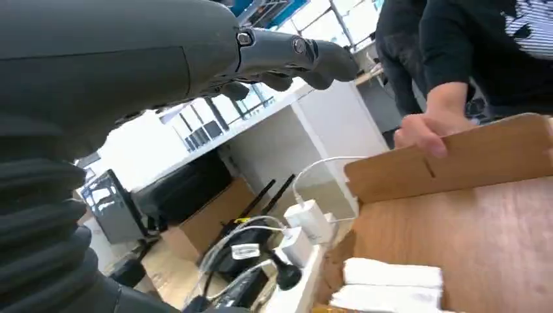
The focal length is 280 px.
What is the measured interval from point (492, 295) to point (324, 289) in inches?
5.20

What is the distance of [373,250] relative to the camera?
0.930 feet

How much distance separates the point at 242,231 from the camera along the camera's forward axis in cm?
53.1

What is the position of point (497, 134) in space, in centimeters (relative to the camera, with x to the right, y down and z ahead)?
(17.9, -2.3, 23.2)

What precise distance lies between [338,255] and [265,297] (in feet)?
0.563

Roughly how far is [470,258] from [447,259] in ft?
0.057

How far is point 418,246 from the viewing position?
0.255 meters

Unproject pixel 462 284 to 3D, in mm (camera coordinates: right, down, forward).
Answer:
(135, 93, 209)

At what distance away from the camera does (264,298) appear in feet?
1.319

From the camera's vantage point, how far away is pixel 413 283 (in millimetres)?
230

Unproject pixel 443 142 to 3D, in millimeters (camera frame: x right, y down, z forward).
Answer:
(146, -18, 255)

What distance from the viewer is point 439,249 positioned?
241 millimetres

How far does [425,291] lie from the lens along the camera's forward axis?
21.9cm

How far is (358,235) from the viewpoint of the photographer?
1.017ft

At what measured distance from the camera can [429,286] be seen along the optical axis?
22.1 centimetres

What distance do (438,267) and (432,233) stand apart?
37mm
